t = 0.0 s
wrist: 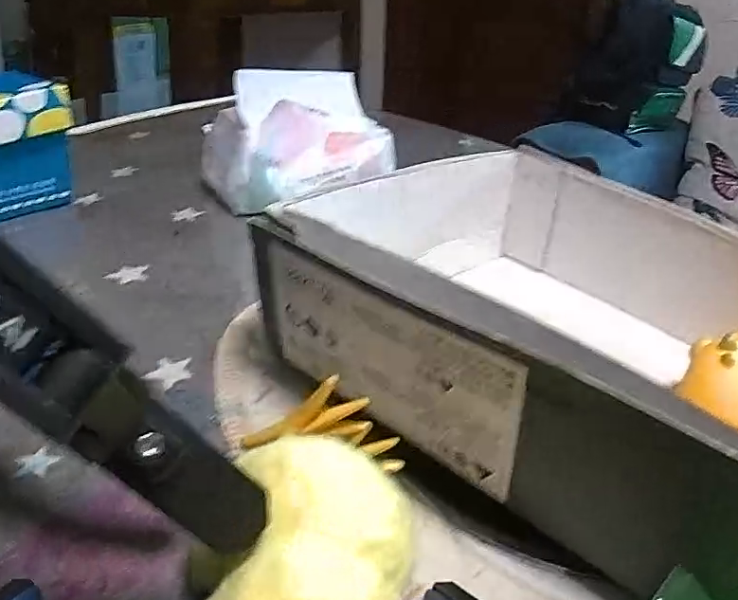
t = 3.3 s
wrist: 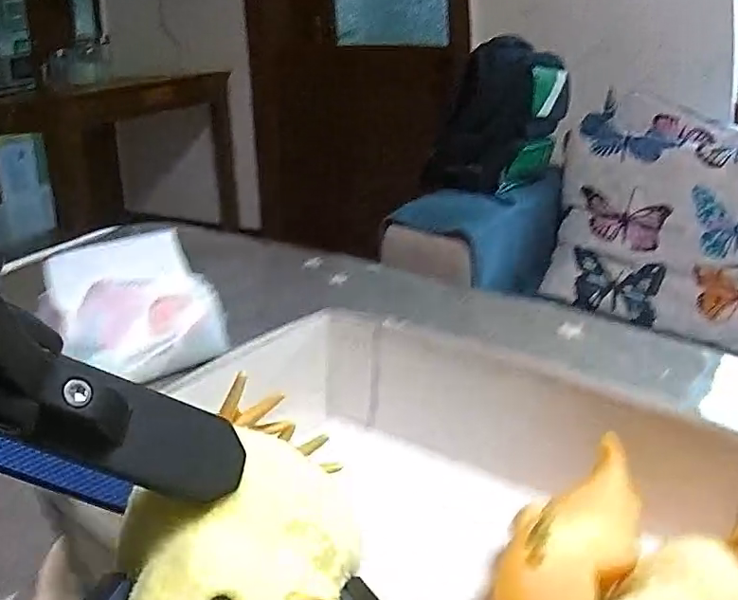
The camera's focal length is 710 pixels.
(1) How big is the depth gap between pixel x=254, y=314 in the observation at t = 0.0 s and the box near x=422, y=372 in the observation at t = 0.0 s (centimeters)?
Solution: 11.2 centimeters.
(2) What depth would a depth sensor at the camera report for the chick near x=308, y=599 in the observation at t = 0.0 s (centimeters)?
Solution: 13.5 centimeters.
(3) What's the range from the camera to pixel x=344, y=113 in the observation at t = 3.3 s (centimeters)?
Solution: 250.2 centimeters.
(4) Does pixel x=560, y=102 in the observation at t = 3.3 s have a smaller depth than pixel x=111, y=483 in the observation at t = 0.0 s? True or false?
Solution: False.
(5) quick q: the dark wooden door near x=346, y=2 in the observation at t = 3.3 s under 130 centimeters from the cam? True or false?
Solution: False.
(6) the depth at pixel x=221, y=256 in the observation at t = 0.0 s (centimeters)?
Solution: 40.6 centimeters.
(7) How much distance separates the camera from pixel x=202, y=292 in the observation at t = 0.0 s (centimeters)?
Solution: 36.6 centimeters.
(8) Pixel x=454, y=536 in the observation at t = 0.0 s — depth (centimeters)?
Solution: 22.8 centimeters.
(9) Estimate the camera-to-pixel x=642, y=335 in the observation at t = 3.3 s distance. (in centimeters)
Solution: 54.9 centimeters.
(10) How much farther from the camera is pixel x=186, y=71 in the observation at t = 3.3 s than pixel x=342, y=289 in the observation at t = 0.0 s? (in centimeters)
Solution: 234.2 centimeters.
